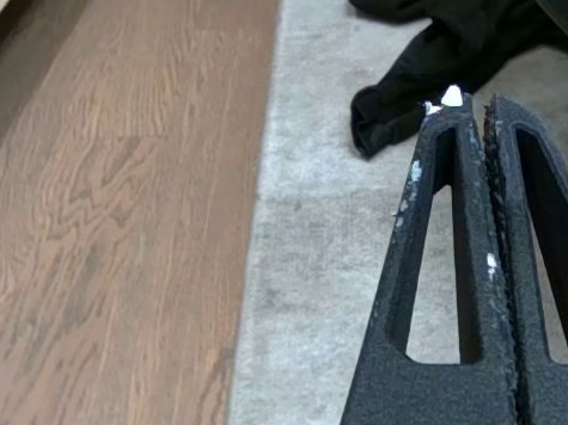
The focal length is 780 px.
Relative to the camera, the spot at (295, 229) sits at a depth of 1.028 metres.
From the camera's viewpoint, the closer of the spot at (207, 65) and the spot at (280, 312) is the spot at (280, 312).
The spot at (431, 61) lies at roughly 1.199 metres from the camera.
